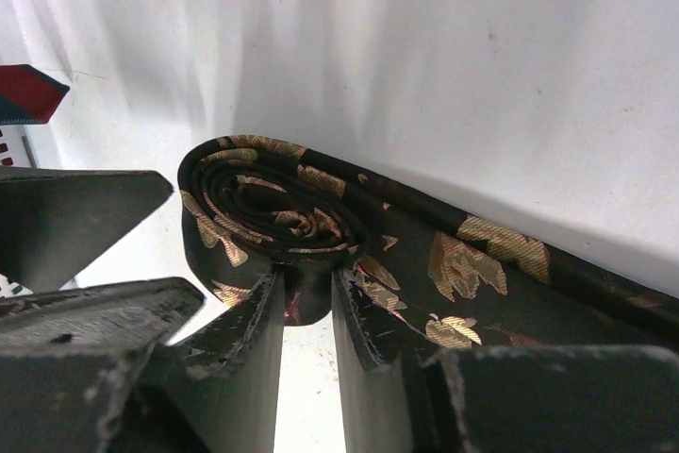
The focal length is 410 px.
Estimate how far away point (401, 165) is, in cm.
14.3
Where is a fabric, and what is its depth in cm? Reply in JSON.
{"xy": [292, 212], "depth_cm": 15.1}
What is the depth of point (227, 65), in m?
0.167
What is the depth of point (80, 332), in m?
0.108
